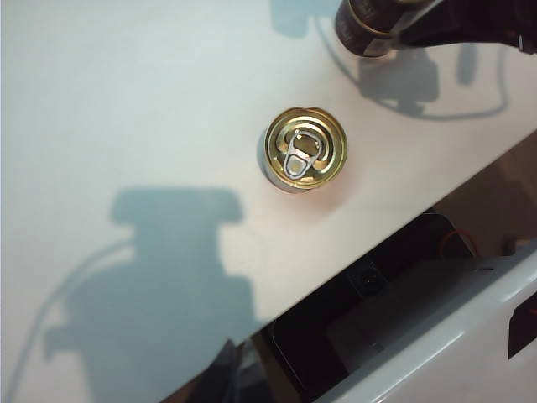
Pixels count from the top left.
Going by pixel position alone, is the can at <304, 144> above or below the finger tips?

Above

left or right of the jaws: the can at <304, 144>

Right

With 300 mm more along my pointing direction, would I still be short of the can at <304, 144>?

No

